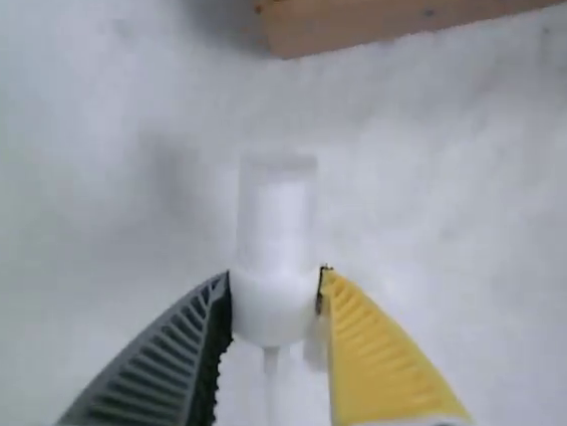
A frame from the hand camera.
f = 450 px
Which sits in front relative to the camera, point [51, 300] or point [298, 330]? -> point [298, 330]
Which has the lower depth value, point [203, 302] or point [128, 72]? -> point [203, 302]
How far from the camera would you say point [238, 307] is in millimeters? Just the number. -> 124
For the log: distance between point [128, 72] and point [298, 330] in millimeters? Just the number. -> 127
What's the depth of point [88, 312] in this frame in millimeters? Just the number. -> 200
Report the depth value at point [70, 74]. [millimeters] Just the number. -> 189
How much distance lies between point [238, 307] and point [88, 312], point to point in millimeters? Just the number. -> 107
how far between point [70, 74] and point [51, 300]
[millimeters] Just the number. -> 98
